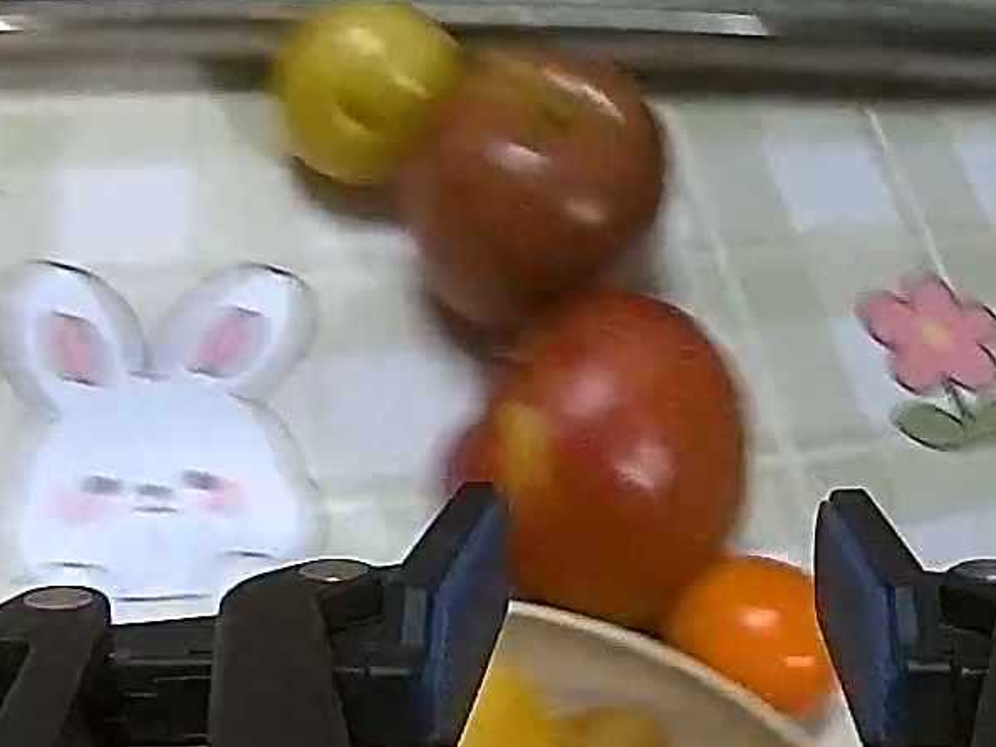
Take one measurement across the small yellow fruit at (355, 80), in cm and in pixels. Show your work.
True span ≈ 4.8 cm
Endpoints: (300, 164), (407, 3)
Apparent span = √((407 − 300)² + (164 − 3)²) = 193 px
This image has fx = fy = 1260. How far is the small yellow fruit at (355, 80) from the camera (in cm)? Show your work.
Distance = focal length × true span ÷ apparent span = 1260 × 4.8 ÷ 193 = 31.3 cm
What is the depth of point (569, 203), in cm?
27.5
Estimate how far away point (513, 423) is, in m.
0.235
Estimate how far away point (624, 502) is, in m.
0.234
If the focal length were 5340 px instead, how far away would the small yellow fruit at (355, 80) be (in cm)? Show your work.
Distance = focal length × true span ÷ apparent span = 5340 × 4.8 ÷ 193 = 132.8 cm
